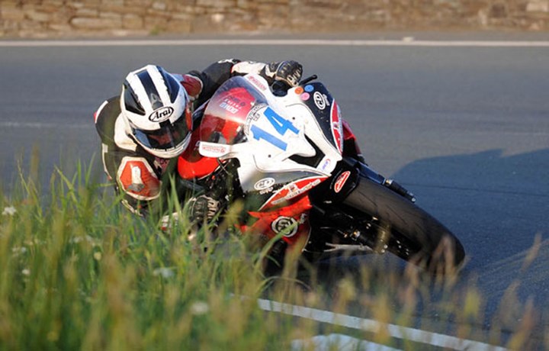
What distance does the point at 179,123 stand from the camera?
33.0ft

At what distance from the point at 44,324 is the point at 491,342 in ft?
5.23

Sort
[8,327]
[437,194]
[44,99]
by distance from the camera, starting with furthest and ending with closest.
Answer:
[44,99]
[437,194]
[8,327]

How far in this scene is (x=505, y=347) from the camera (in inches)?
333

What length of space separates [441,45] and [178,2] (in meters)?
5.43

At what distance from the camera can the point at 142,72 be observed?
10461 millimetres

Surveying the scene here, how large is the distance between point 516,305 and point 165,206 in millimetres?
1929

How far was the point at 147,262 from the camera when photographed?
29.4 ft

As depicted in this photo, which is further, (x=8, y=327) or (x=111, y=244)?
(x=111, y=244)

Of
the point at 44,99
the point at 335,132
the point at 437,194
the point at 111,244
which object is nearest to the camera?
the point at 111,244

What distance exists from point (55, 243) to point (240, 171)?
7.64 ft

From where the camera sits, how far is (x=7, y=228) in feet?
27.5

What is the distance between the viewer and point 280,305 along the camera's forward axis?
7.93m

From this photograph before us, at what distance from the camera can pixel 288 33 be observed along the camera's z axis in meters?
26.1

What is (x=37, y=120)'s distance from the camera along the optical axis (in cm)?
2008

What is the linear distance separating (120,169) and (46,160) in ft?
24.1

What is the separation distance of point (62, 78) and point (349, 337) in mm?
15784

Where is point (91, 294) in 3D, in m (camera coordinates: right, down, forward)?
(-0.72, 0.47, 7.85)

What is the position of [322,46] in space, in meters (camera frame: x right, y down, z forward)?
(0.58, -1.56, 24.05)

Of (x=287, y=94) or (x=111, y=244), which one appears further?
(x=287, y=94)

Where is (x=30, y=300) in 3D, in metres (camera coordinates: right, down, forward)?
(-0.91, 0.47, 7.46)

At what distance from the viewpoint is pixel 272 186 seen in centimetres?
996

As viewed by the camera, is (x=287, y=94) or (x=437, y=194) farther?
(x=437, y=194)
